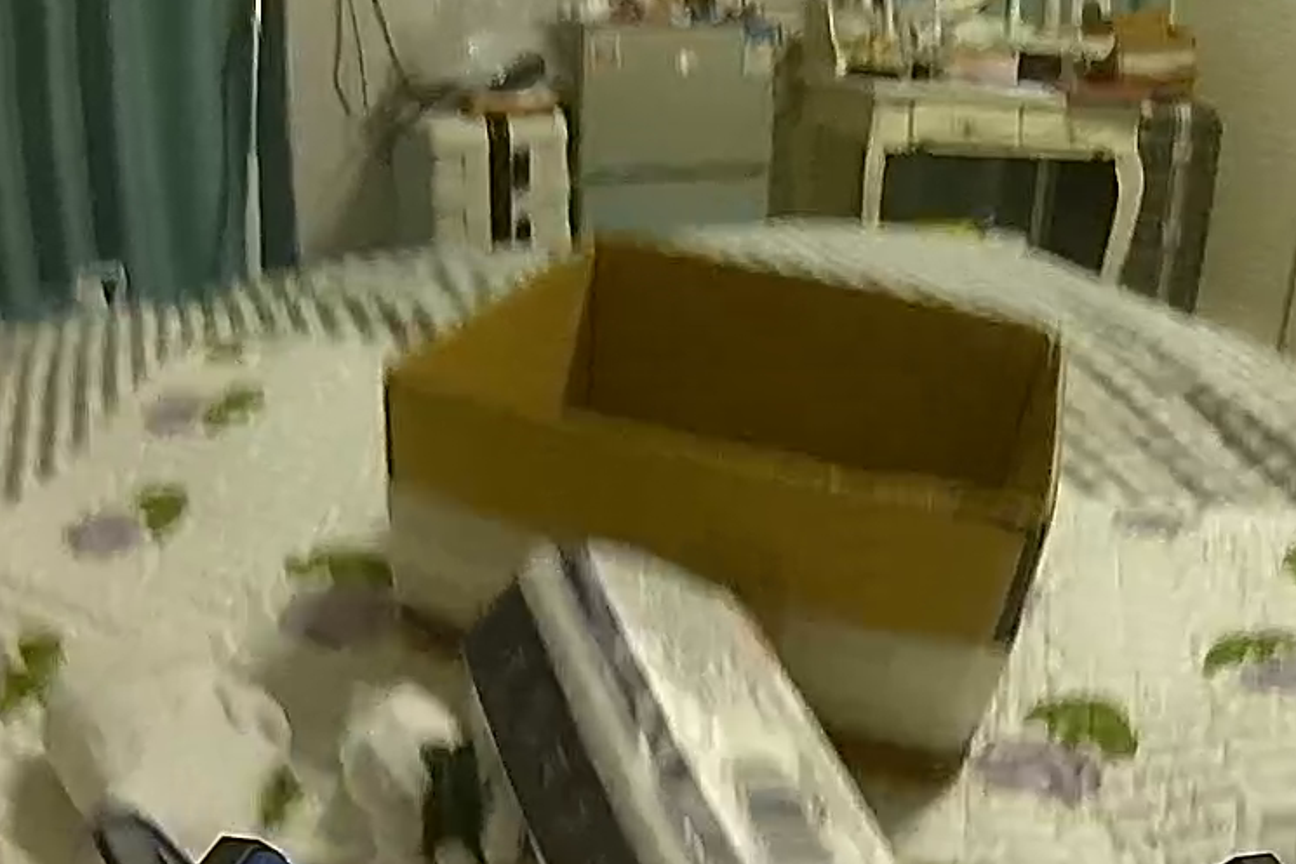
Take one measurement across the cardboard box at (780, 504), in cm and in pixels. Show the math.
True span ≈ 20.9 cm
Edge pixels: (386, 415), (1036, 563)
Span in pixels = √((1036 − 386)² + (563 − 415)²) = 667 px
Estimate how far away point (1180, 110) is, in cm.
227.6
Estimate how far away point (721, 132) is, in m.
1.973
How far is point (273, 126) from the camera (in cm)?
193.2
